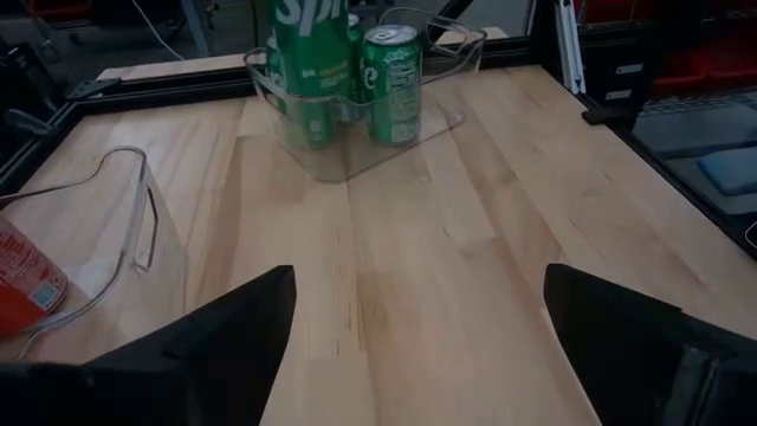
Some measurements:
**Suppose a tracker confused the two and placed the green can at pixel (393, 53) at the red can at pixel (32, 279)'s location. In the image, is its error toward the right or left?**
left

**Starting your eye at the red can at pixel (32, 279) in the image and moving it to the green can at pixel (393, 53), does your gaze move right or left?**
right

